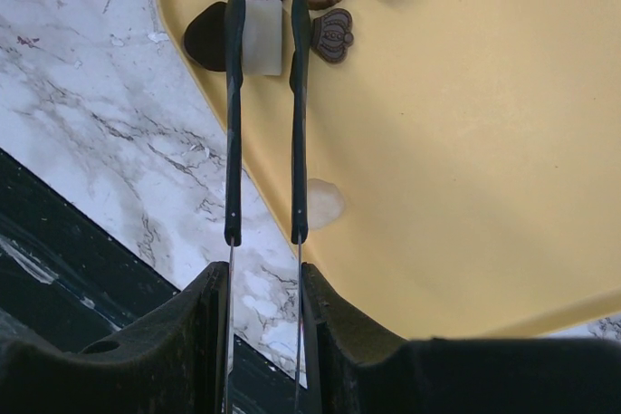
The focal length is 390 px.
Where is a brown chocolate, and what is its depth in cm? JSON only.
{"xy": [331, 38], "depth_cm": 20.1}
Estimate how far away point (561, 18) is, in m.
0.20
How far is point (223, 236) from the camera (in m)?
0.28
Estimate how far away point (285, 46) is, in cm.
21.5
